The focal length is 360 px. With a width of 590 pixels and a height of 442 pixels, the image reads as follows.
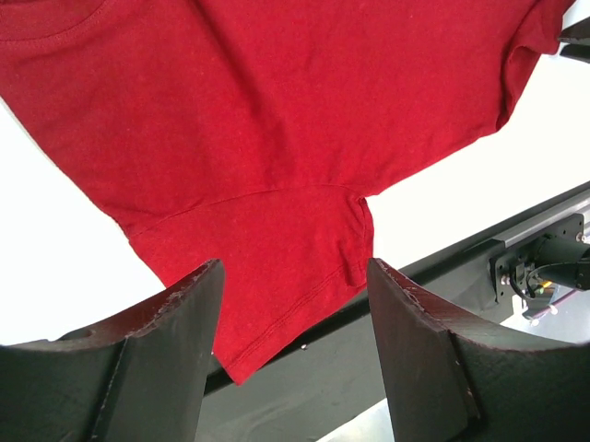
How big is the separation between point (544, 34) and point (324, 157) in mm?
337

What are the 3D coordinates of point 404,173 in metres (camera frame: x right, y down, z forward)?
(0.118, -0.053, 0.388)

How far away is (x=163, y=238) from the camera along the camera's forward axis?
28.9 centimetres

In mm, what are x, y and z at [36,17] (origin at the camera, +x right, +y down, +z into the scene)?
(-167, -132, 230)

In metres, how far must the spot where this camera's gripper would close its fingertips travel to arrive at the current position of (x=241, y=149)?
0.182

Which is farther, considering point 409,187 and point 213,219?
point 409,187

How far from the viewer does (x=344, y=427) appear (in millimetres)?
415

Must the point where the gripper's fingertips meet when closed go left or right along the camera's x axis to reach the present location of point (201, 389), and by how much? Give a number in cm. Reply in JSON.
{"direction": "left", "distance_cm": 2.9}

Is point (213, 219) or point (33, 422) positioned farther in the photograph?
point (213, 219)

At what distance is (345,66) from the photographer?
0.335 metres

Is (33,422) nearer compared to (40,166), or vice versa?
(33,422)

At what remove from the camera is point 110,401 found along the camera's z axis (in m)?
0.062

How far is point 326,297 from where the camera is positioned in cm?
37.1

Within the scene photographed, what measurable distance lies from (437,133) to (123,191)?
324 mm

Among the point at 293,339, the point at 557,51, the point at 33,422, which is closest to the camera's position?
the point at 33,422

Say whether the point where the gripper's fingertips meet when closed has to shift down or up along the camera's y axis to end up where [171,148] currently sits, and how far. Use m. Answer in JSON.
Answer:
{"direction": "up", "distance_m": 0.075}

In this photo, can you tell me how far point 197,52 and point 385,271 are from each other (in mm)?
238

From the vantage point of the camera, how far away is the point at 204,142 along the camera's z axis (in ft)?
0.959

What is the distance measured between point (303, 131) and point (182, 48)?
11.9 cm

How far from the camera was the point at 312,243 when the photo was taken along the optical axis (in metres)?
0.352

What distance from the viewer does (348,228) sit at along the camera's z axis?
36.8cm

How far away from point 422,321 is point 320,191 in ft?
0.877

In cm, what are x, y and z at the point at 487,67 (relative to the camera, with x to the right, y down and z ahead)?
(22.3, -17.9, 41.1)

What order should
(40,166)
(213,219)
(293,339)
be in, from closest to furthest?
(40,166) → (213,219) → (293,339)

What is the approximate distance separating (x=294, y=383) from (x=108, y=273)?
0.217 metres

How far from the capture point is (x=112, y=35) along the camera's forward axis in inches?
9.87

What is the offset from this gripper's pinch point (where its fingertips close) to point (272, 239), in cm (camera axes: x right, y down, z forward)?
(-1.9, -0.1, 18.4)
